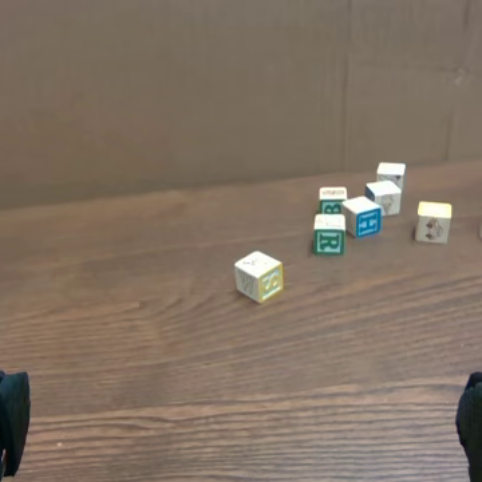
If the cream cube near (380, 192) had been mistakenly moved to exactly where the white cube near (259, 269) is, which way would it need to go back in the image, right or left?
Answer: right
If the arm reached for the image centre instead of the cream cube near (380, 192), which way would it be off from the cream cube near (380, 192), left or right?
Answer: left
If a printer prints this photo starting from its bottom edge, which of the white cube near (259, 269) or the cream cube near (380, 192) gets printed first?
Answer: the white cube
